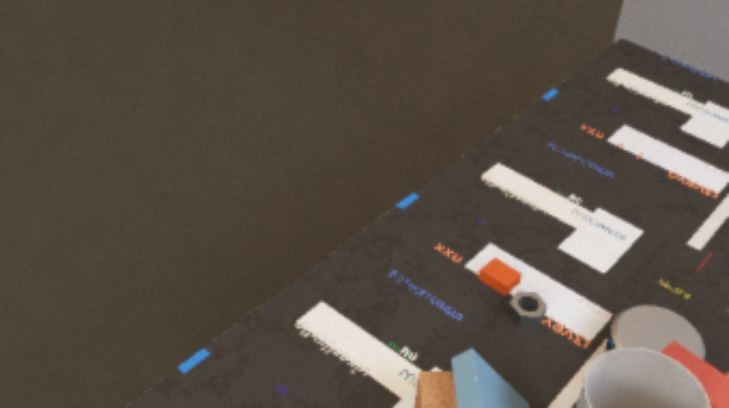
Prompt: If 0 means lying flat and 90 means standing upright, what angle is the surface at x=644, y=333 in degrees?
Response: 0°

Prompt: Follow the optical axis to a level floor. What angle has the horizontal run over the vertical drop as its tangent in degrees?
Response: 49°

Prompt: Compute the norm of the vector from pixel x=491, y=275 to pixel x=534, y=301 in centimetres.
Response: 5.1 cm

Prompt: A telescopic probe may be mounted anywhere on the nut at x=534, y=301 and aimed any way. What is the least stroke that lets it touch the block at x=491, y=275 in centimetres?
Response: 1.3 cm

